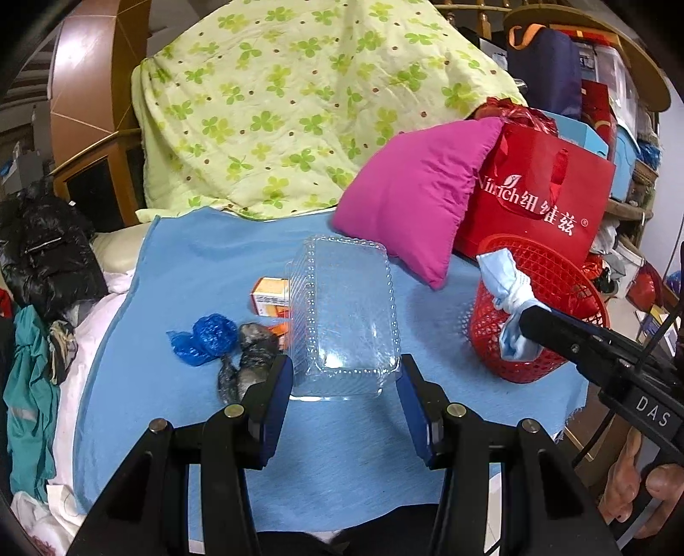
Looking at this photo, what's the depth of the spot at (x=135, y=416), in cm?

Approximately 26.5 cm.

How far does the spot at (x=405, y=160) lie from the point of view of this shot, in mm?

Estimated at 509 mm.

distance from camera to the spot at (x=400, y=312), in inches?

Somewhere near 17.1 in.

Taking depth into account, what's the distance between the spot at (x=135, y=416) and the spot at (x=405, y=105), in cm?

Just about 100.5 cm.

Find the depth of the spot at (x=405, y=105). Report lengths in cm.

65.9 cm from the camera.

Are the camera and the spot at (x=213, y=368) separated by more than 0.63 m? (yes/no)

no

